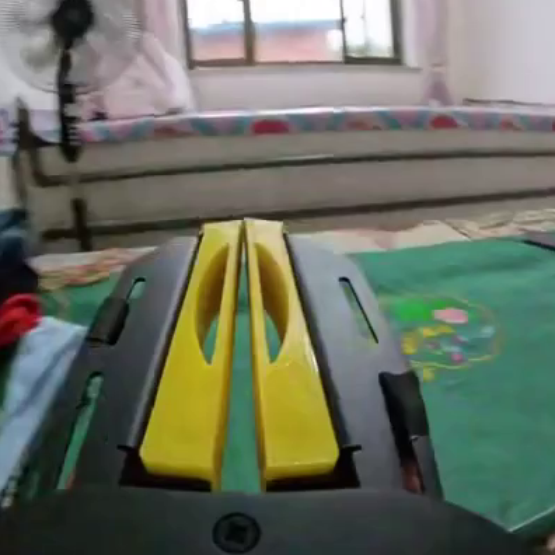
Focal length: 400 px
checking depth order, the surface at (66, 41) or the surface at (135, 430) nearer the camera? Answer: The surface at (135, 430) sits closer.
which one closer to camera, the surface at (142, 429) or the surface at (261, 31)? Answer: That's the surface at (142, 429).
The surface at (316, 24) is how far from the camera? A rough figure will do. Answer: Approximately 311 cm.
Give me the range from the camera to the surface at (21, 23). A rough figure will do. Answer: Depth: 92 cm.
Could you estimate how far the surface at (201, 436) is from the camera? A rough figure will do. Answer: It's about 7 cm away.
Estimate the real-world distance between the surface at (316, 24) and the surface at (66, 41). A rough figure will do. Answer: Approximately 279 cm.
